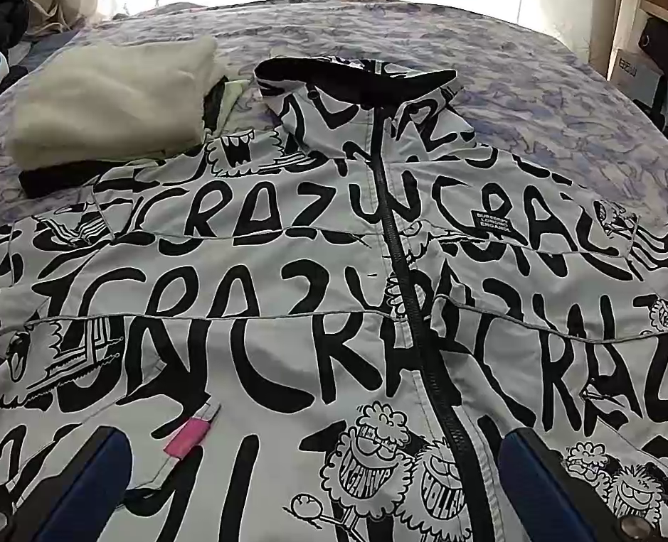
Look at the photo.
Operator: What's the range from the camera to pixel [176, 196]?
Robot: Looks like 0.418 meters.
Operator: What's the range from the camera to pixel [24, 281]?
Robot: Looks like 0.332 meters.
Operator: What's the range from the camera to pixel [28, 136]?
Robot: Looks like 0.424 meters.
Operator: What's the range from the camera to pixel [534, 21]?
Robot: Looks like 1.190 meters.
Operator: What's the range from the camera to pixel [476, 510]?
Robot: Looks like 0.191 meters.
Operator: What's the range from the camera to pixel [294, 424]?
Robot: Looks like 0.255 meters.
